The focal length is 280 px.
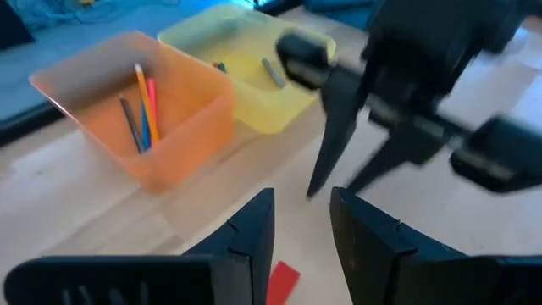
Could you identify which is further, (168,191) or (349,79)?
(168,191)

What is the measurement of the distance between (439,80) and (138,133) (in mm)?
295

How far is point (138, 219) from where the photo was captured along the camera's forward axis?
239 mm

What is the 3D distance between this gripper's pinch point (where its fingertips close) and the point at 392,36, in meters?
0.105

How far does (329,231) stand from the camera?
0.778 ft

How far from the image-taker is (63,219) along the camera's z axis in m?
0.243

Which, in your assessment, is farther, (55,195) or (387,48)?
(55,195)

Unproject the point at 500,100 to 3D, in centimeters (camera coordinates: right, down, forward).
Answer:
(29.5, -7.2, 35.3)

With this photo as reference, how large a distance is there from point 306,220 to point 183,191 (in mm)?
117

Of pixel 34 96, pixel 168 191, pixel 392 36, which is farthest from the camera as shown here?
pixel 34 96

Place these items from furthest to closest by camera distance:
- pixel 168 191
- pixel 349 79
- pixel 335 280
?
pixel 168 191, pixel 335 280, pixel 349 79

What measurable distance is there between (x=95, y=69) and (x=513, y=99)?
531 millimetres

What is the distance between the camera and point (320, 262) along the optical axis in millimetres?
221

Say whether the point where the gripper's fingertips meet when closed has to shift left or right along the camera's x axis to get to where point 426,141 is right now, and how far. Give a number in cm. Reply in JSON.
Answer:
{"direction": "right", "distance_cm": 8.1}

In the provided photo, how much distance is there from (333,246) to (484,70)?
0.365m

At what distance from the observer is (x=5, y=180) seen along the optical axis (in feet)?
0.909

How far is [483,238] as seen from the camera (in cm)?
23.6

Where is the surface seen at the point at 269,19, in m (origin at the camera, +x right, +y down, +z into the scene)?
(-0.005, -0.178, 0.355)

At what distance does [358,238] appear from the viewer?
0.250 ft

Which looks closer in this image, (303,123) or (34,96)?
(303,123)

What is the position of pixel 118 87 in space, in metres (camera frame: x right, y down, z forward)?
(-0.205, -0.090, 0.360)

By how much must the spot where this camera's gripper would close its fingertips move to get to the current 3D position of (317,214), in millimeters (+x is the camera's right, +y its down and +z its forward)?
(29, 34, 137)

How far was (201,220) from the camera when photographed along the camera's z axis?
24.0 cm

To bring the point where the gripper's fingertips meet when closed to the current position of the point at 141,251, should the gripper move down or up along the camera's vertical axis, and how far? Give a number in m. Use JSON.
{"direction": "down", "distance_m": 0.059}

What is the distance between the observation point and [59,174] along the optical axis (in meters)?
0.281

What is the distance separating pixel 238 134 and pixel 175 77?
0.111 metres

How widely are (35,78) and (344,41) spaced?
1.328 feet
